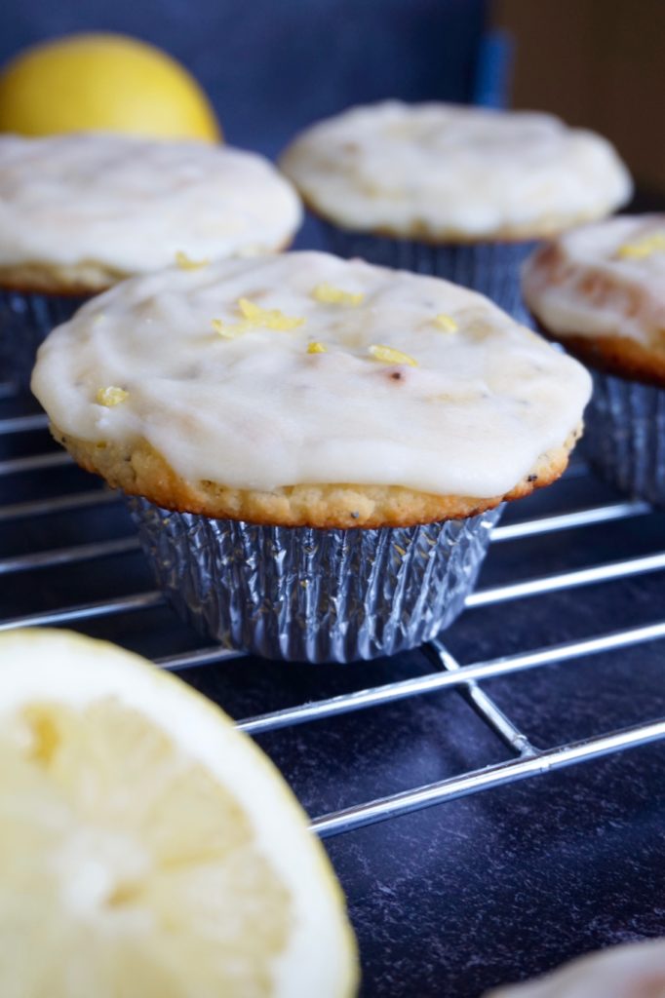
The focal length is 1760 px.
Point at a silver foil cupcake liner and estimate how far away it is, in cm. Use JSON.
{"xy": [315, 583], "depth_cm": 25.6}
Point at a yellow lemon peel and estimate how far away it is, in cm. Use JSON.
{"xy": [255, 321], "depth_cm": 26.4}
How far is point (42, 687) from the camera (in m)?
0.201
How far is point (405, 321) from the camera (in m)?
0.271
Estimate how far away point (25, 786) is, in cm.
19.4
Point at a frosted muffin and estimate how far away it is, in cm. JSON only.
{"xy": [312, 441], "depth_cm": 23.8}
